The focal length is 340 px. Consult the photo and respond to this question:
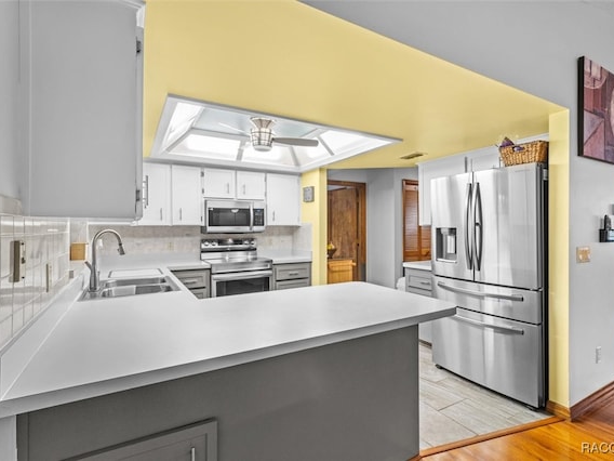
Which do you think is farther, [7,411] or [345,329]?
[345,329]

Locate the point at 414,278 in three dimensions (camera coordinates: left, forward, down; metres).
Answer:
(-1.19, 3.70, 0.53)

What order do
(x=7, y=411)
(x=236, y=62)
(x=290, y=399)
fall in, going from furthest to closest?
(x=236, y=62), (x=290, y=399), (x=7, y=411)

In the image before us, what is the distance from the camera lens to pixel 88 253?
3197 mm

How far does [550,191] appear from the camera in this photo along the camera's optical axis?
238 centimetres

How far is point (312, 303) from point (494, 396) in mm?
1935

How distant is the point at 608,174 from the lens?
2.62m

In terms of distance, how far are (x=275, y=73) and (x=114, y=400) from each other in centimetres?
157

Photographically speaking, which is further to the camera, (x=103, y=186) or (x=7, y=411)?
(x=103, y=186)

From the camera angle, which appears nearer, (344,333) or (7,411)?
(7,411)

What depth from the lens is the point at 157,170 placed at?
3.94m

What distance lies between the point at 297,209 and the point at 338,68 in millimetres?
3191

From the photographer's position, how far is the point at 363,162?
405 cm

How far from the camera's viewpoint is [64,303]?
160 cm

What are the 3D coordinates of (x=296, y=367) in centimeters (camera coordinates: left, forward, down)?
(4, 138, 56)

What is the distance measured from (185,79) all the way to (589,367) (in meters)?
3.31

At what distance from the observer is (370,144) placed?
329 centimetres

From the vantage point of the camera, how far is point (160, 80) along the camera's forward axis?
180cm

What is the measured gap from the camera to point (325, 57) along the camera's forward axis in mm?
1601

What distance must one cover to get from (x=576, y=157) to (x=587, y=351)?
1401 millimetres

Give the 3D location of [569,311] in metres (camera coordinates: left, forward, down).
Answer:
(-1.80, 2.27, 0.55)

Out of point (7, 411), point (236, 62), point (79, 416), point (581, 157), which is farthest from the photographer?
point (581, 157)

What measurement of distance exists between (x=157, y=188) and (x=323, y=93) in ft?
8.73
